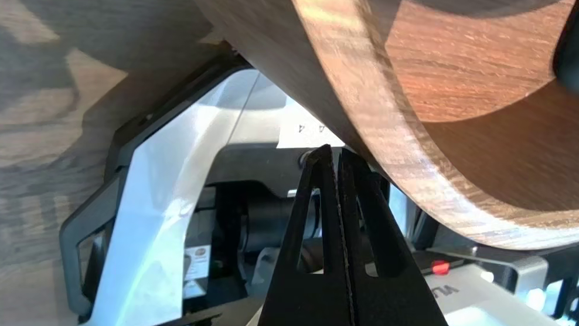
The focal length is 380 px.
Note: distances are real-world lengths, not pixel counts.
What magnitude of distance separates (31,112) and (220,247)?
14.16 inches

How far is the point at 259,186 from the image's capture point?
1.889 ft

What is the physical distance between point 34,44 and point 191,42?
0.227m

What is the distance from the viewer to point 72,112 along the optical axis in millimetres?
629

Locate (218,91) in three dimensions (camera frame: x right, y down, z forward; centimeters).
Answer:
(-7.9, -8.1, 43.4)

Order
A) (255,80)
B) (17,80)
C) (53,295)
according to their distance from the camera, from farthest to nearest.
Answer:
(53,295)
(17,80)
(255,80)

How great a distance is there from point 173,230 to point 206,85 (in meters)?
0.192

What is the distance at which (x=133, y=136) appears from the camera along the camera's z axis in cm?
44.6

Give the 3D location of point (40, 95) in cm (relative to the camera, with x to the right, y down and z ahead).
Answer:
(-38.2, -10.4, 59.9)

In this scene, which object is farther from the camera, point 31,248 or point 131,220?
point 31,248

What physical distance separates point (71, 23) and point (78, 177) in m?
0.256

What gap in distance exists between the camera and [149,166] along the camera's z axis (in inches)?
17.68

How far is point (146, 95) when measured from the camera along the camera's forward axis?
667 mm

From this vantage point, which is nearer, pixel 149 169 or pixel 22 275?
pixel 149 169

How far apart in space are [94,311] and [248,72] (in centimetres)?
38.0

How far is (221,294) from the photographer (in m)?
0.663

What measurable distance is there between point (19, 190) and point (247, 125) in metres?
0.443

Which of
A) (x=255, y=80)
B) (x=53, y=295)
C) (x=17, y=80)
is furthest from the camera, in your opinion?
(x=53, y=295)

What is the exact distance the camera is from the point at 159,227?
48.5 cm

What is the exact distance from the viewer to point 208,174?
47.9cm

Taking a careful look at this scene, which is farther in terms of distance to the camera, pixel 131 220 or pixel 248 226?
pixel 248 226

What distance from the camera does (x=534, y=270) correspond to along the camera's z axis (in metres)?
0.393

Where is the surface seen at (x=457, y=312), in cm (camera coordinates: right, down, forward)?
(14.0, 12.5, 30.9)
